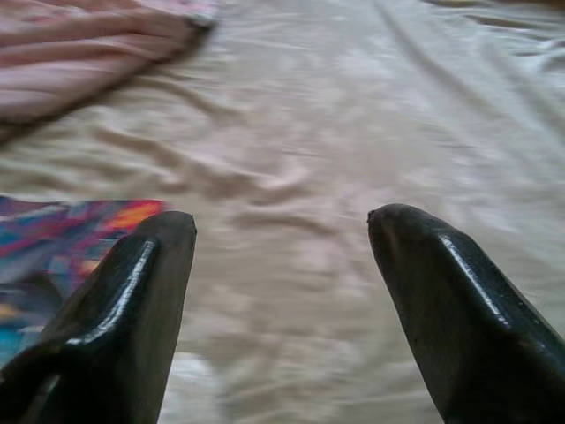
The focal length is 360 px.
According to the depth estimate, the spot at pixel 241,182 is 0.367 m from the camera.
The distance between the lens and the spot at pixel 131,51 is 0.453 m.
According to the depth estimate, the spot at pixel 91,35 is 0.442 m from the camera.
